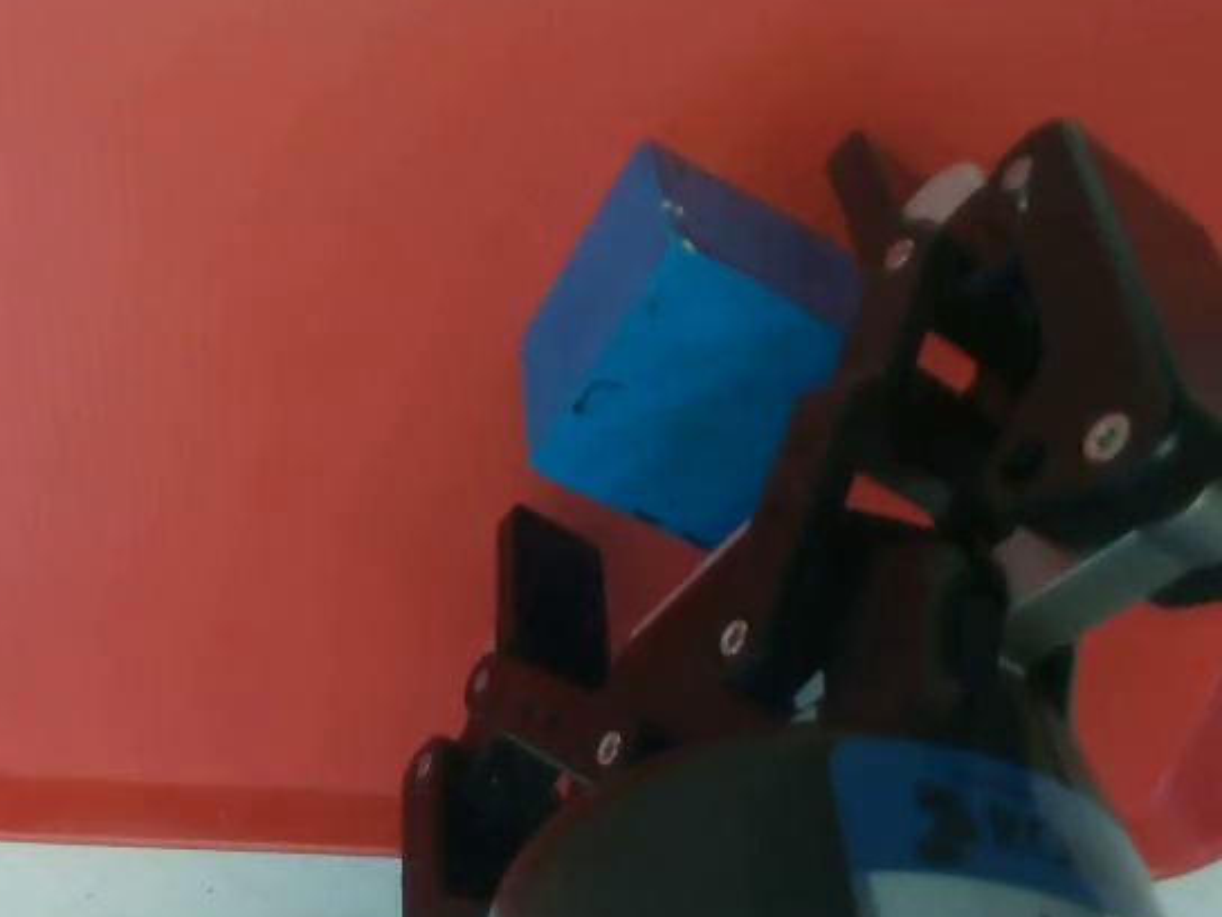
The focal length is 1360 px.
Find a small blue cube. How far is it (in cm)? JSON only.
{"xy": [699, 309], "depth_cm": 22.1}
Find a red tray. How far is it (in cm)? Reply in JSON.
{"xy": [185, 255], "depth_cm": 26.8}
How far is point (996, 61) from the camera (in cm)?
25.0
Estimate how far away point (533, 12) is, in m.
0.243
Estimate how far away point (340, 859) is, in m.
0.374
